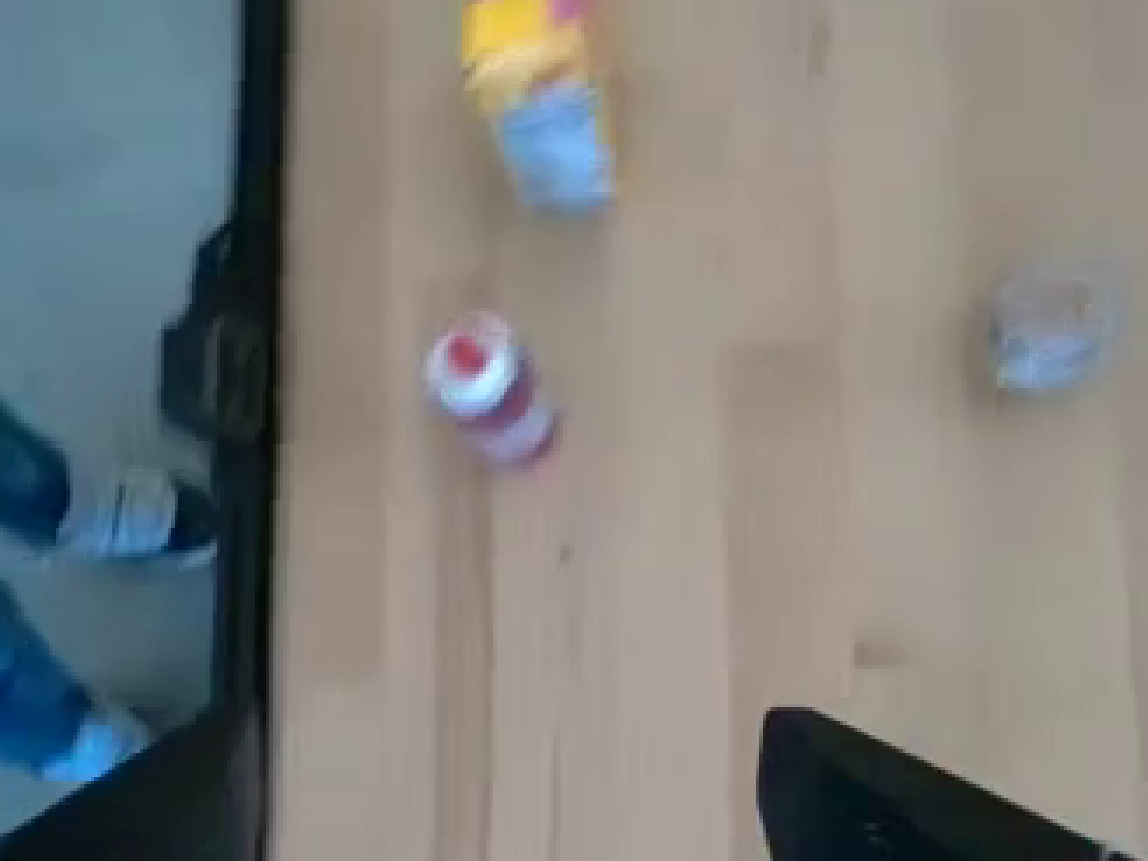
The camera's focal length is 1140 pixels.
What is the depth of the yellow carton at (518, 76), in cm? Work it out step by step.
Real span ≈ 4.4 cm
Edge pixels: (466, 82), (598, 67)
Span in the image = √((598 - 466)² + (82 - 67)²) = 133 px
Depth = focal length · real span / span in the image = 1140 · 4.4 / 133 = 37.7 cm
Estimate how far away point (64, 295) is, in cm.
154.0
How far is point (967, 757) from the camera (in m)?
0.419
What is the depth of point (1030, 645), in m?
0.418
